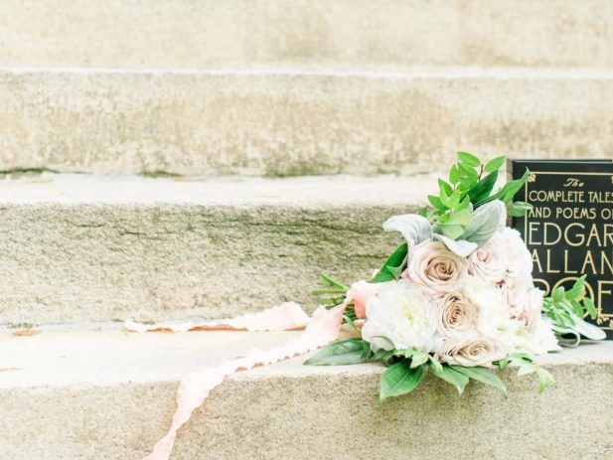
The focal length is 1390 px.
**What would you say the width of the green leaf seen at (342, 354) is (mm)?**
about 34 millimetres

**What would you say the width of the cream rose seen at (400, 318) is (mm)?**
about 95 millimetres

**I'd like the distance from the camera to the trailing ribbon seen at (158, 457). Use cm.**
about 173 centimetres

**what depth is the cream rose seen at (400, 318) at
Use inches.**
about 68 inches

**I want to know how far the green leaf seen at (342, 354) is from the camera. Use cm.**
about 182 centimetres

